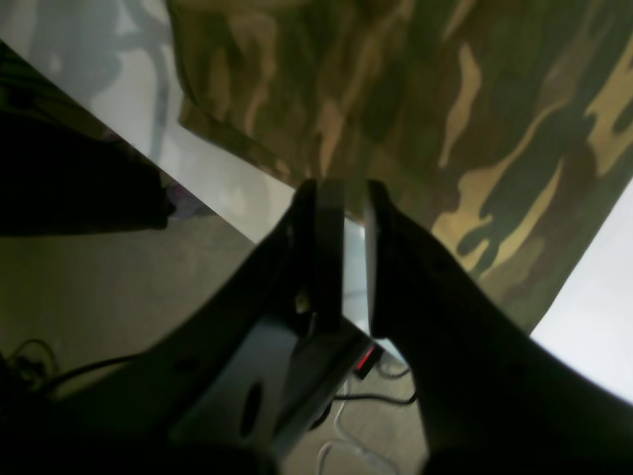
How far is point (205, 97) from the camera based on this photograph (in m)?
0.235

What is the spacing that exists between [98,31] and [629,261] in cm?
36.3

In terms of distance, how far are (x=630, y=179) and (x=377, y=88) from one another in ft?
0.414

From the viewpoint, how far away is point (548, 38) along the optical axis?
14.7cm

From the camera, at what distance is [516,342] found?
0.190 ft

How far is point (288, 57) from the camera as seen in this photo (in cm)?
21.0

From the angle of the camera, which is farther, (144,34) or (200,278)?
(200,278)

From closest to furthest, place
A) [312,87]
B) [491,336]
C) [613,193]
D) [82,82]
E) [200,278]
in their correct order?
[491,336] → [613,193] → [312,87] → [82,82] → [200,278]

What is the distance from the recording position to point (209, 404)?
0.180 ft

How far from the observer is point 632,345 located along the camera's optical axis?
0.515 ft

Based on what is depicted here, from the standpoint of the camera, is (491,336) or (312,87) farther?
(312,87)

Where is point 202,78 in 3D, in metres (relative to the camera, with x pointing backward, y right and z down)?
(-0.233, -0.070, -0.100)

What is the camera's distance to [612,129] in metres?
0.144

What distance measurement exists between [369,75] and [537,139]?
9.0cm

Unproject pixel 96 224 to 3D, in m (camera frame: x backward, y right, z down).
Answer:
(-0.941, -0.538, -0.032)

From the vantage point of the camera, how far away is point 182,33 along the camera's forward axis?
0.773 feet

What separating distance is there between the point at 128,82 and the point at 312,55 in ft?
0.478

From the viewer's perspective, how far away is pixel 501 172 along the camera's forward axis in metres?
0.166

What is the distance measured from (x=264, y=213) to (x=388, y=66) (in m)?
0.114

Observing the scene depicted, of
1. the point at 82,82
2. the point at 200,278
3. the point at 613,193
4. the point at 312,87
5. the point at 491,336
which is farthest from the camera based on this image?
the point at 200,278

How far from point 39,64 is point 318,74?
0.251m

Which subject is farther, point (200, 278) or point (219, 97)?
point (200, 278)

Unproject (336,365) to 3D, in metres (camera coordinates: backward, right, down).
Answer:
(-0.285, 0.017, 0.101)
